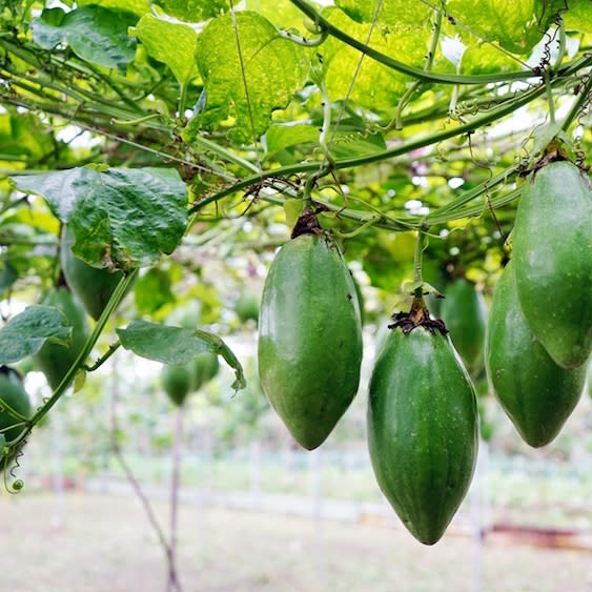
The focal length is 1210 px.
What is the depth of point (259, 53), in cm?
95.1
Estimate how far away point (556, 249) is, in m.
0.784
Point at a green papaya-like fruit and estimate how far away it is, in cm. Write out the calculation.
Pixel: (423, 426)
Opposite edges: (416, 300), (429, 544)
Apparent span = sqrt((429 - 416)^2 + (544 - 300)^2) = 244 px
Actual span ≈ 17.4 cm
Depth = focal length * actual span / apparent span = 1210 * 17.4 / 244 = 86.3 cm
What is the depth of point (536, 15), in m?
0.991
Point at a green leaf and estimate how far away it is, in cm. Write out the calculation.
Pixel: (116, 211)
Opposite edges: (15, 182), (185, 226)
Apparent span = sqrt((185 - 15)^2 + (226 - 182)^2) = 176 px
Actual span ≈ 12.5 cm
Depth = focal length * actual span / apparent span = 1210 * 12.5 / 176 = 85.9 cm
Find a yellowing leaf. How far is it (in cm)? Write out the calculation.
Pixel: (258, 70)
Opposite edges: (240, 142), (252, 13)
Apparent span = sqrt((252 - 240)^2 + (142 - 13)^2) = 130 px
Actual span ≈ 10.3 cm
Depth = focal length * actual span / apparent span = 1210 * 10.3 / 130 = 95.9 cm
